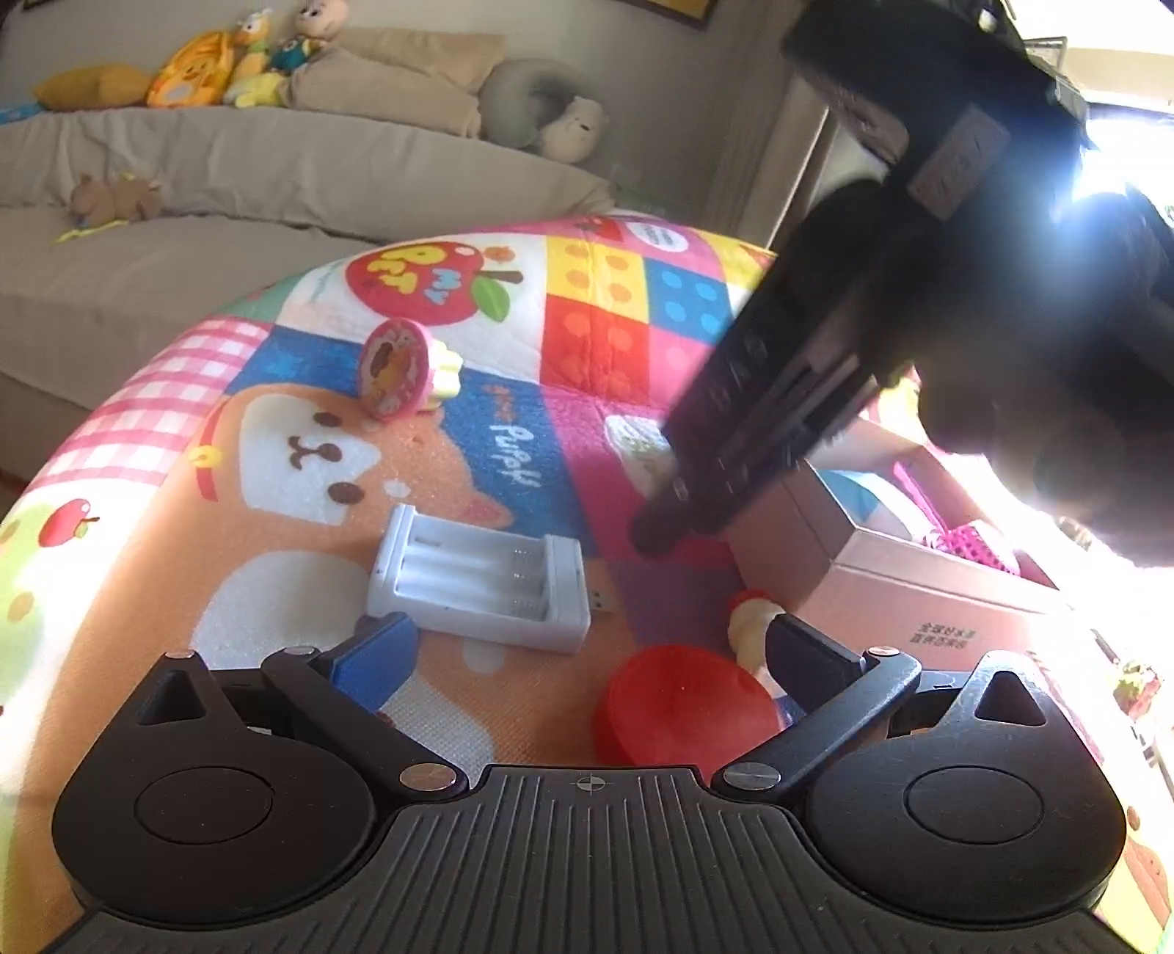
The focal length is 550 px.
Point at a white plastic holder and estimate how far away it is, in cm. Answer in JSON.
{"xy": [458, 577], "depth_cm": 19.0}
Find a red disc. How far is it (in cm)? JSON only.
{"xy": [674, 704], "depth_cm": 16.4}
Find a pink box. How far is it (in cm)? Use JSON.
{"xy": [870, 588], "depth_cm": 20.7}
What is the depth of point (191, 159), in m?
0.85
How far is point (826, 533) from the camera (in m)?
0.21
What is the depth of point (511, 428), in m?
0.33
